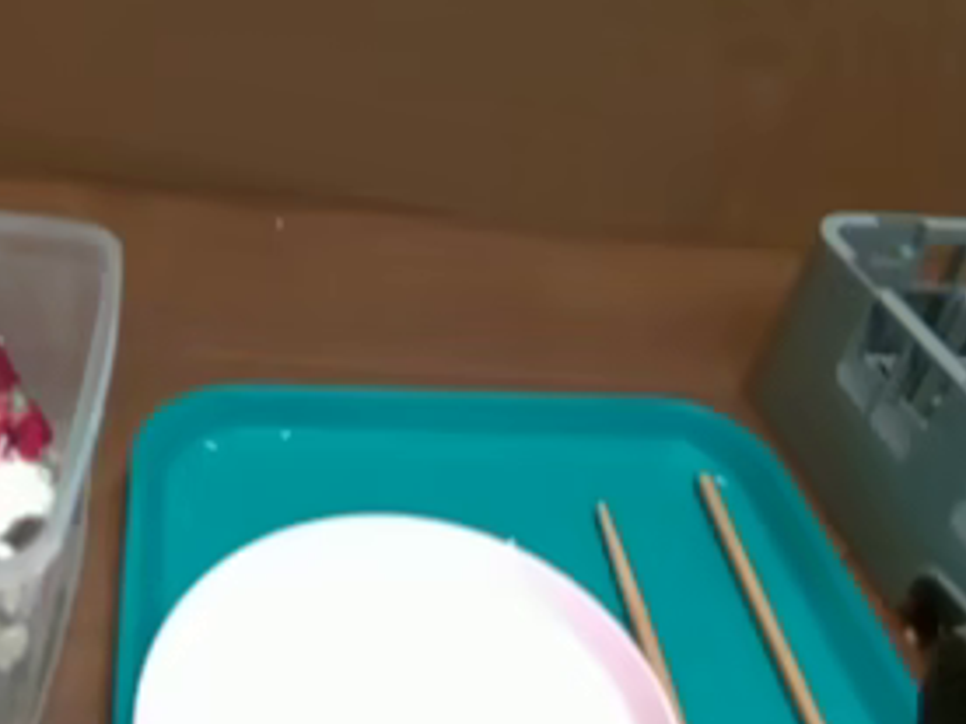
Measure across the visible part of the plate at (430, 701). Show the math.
Physical span ~ 18.5 cm
Endpoints: (138, 701), (666, 701)
Span in the image = 666 - 138 = 528 px
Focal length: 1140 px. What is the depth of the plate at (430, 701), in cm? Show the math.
Distance from the camera = focal length * physical span / span in the image = 1140 * 18.5 / 528 = 39.9 cm
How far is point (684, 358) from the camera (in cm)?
63.5
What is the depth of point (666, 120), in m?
0.701
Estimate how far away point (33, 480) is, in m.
0.428
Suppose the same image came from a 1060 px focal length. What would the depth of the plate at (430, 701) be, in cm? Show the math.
Distance from the camera = focal length * physical span / span in the image = 1060 * 18.5 / 528 = 37.1 cm
